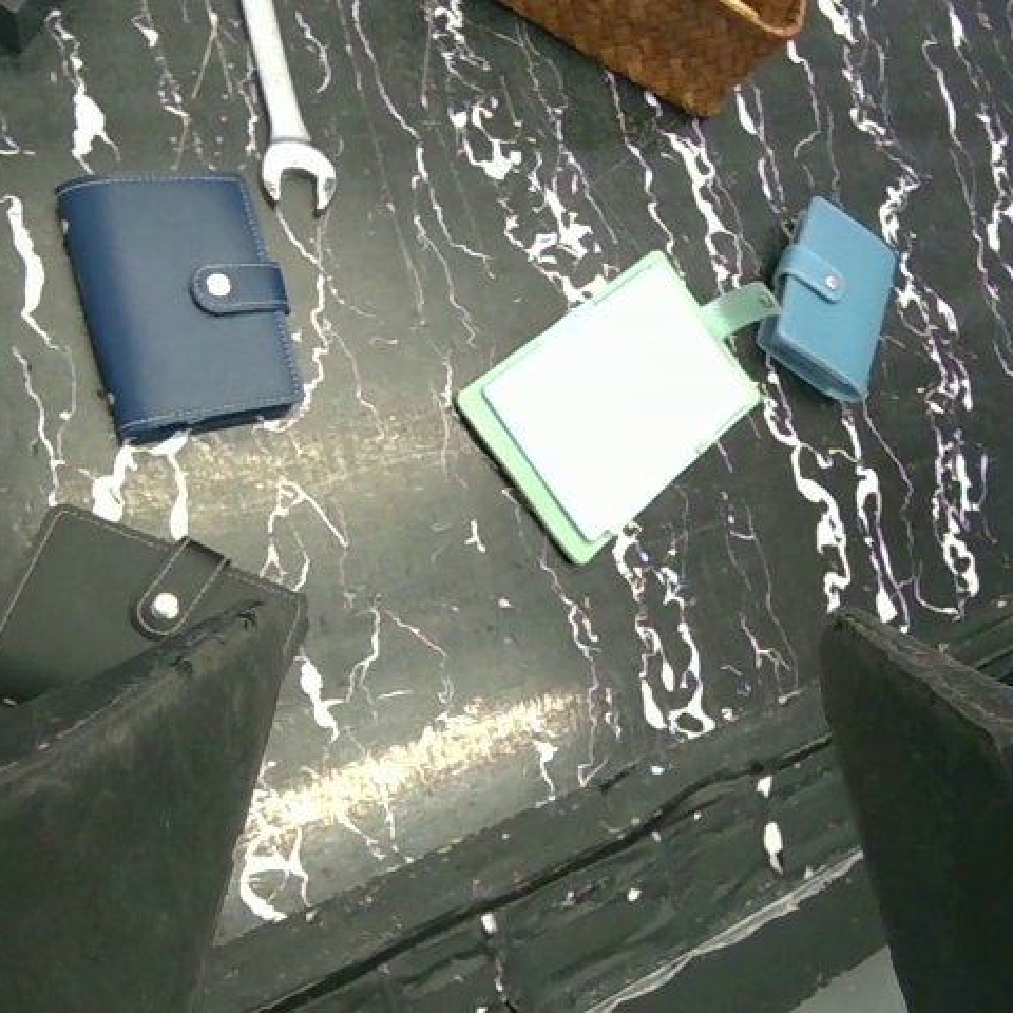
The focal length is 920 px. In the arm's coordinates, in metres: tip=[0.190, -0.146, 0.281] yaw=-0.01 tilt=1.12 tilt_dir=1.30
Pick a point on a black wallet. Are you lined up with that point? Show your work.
Black wallet: pixel (115, 589)
Where the gripper would land if lowered vertically: (256, 655)
Error right in the image ≈ -0.057 m
Error up in the image ≈ 0.023 m
Image right, in the arm's axes = (cos(yaw), sin(yaw)) = (cos(-0.01), sin(-0.01)) = (1.000, -0.010)
Image up, in the arm's axes = (-sin(yaw), cos(yaw)) = (0.010, 1.000)
Move = error right × image right + error up × image up = -0.057 × (1.000, -0.010) + 0.023 × (0.010, 1.000) = (-0.057, 0.024) m
Goal = tip + move = (0.190, -0.146) + (-0.057, 0.024) = (0.133, -0.122) m
Length of the move = √((-0.057)² + 0.024²) = 0.062 m
Lined up (within 0.02 m)? 0.062 ≥ 0.02, so no
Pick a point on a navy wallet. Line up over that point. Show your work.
Navy wallet: pixel (178, 275)
Where the gripper would land if lowered vertically: (256, 655)
Error right in the image ≈ -0.045 m
Error up in the image ≈ 0.154 m
Image right, in the arm's axes = (cos(yaw), sin(yaw)) = (cos(-0.01), sin(-0.01)) = (1.000, -0.010)
Image up, in the arm's axes = (-sin(yaw), cos(yaw)) = (0.010, 1.000)
Move = error right × image right + error up × image up = -0.045 × (1.000, -0.010) + 0.154 × (0.010, 1.000) = (-0.043, 0.154) m
Goal = tip + move = (0.190, -0.146) + (-0.043, 0.154) = (0.147, 0.008) m
Length of the move = √((-0.043)² + 0.154²) = 0.160 m
Lined up before moving (within 0.02 m)? 0.160 ≥ 0.02, so no
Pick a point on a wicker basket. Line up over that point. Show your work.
Wicker basket: pixel (686, 47)
Where the gripper would land if lowered vertically: (256, 655)
Error right in the image ≈ 0.196 m
Error up in the image ≈ 0.328 m
Image right, in the arm's axes = (cos(yaw), sin(yaw)) = (cos(-0.01), sin(-0.01)) = (1.000, -0.010)
Image up, in the arm's axes = (-sin(yaw), cos(yaw)) = (0.010, 1.000)
Move = error right × image right + error up × image up = 0.196 × (1.000, -0.010) + 0.328 × (0.010, 1.000) = (0.199, 0.326) m
Goal = tip + move = (0.190, -0.146) + (0.199, 0.326) = (0.389, 0.180) m
Length of the move = √(0.199² + 0.326²) = 0.382 m
Lined up before moving (within 0.02 m)? 0.382 ≥ 0.02, so no
